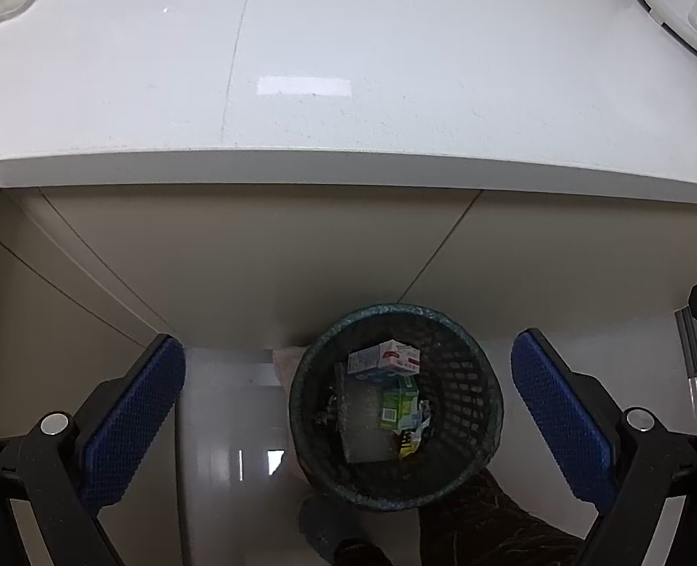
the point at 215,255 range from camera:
16.6 inches
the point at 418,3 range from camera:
12.6 inches
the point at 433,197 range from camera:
13.5 inches
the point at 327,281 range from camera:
20.2 inches
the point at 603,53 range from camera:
13.6 inches
